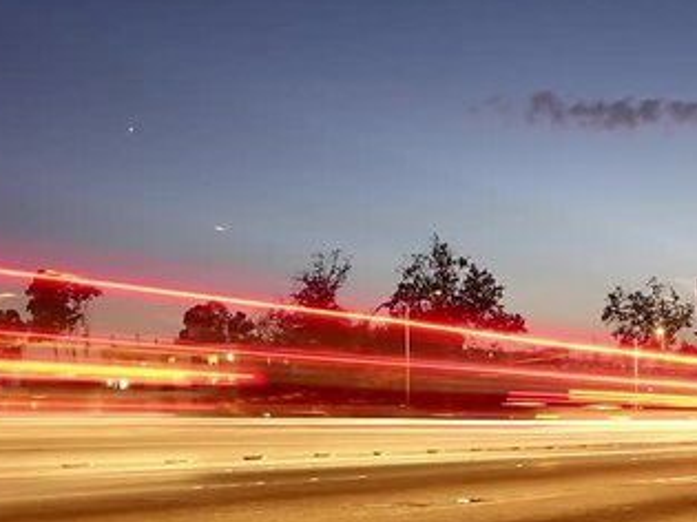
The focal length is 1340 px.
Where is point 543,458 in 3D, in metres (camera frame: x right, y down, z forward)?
(4.12, 4.21, 28.46)

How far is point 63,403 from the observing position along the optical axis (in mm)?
42341

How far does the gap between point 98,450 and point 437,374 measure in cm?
4296

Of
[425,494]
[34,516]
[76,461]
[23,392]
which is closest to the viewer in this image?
[34,516]

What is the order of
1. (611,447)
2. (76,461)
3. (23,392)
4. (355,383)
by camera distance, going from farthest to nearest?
1. (355,383)
2. (23,392)
3. (611,447)
4. (76,461)

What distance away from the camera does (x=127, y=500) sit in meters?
16.5

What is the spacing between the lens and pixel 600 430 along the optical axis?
42784 millimetres

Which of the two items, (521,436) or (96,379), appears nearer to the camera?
(521,436)

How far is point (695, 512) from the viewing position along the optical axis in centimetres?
1616

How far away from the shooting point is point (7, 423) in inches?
1097

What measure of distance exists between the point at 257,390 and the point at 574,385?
57.7ft

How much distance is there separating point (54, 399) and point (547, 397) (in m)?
31.4

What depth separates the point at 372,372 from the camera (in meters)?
69.2

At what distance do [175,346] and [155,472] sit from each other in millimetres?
28016

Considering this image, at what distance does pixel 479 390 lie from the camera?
233 ft

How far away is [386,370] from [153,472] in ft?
155

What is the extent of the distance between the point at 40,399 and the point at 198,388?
1557 cm

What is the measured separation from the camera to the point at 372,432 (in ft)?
112

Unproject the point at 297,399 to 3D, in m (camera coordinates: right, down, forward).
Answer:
(-2.33, 6.34, 60.98)

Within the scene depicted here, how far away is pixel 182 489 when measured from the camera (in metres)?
18.5

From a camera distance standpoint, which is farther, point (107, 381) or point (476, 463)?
point (107, 381)

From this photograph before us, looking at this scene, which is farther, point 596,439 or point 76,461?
point 596,439

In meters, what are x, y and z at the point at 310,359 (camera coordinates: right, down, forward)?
(-1.86, 4.86, 65.74)
